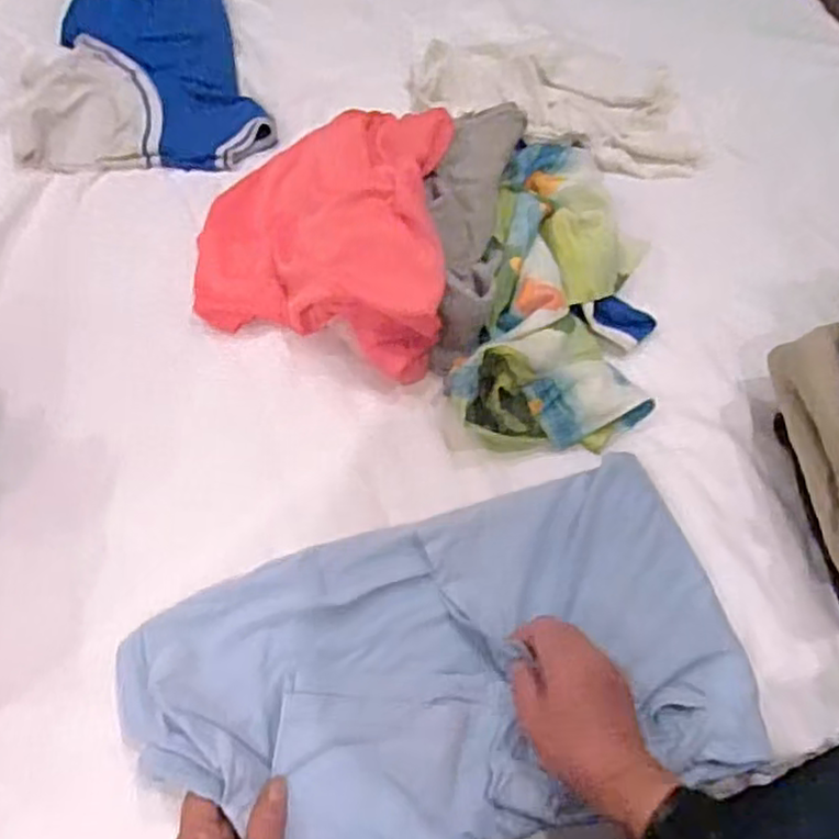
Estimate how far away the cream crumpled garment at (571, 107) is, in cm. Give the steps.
Opposite edges: (412, 67), (700, 150)
Real size ≈ 33.5 cm
Size in the image = √((700 − 412)² + (150 − 67)²) = 300 px
Focal length ≈ 760 px
Distance = focal length × real size ÷ size in the image = 760 × 33.5 ÷ 300 = 84.9 cm
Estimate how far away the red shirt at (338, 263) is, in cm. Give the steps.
Opposite edges: (392, 113), (392, 380)
Real size ≈ 25.2 cm
Size in the image = 380 − 113 = 267 px
Distance = focal length × real size ÷ size in the image = 760 × 25.2 ÷ 267 = 71.7 cm
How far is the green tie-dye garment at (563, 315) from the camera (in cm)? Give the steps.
Opposite edges: (553, 142), (553, 449)
Real size ≈ 28.0 cm
Size in the image = 449 − 142 = 307 px
Distance = focal length × real size ÷ size in the image = 760 × 28.0 ÷ 307 = 69.3 cm
